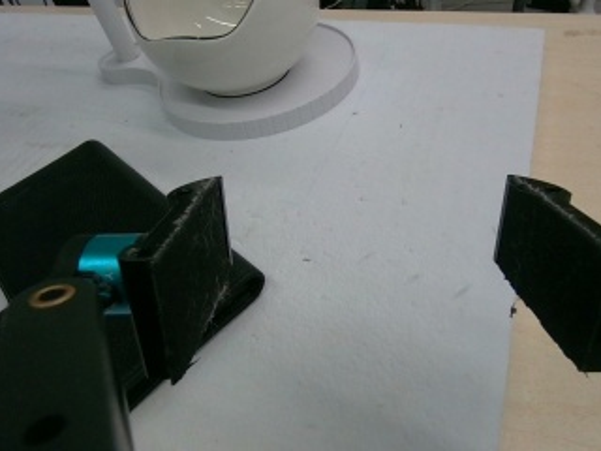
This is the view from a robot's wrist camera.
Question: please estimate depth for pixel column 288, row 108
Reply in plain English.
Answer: 29.4 cm.

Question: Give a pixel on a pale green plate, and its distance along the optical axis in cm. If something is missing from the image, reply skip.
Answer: skip

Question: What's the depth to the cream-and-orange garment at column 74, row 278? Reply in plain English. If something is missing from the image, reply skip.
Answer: skip

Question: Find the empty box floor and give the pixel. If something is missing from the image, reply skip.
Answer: skip

